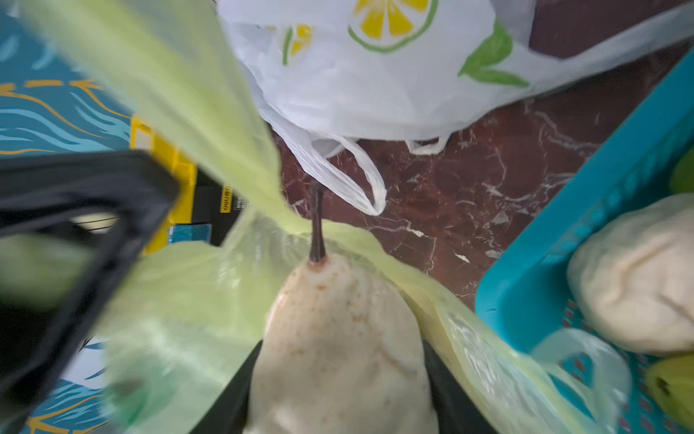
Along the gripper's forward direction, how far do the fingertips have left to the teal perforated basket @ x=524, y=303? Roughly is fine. 2 inches
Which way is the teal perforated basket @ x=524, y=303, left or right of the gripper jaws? Right
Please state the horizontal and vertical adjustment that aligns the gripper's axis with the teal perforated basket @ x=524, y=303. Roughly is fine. Right by 4 inches / down by 1 inch
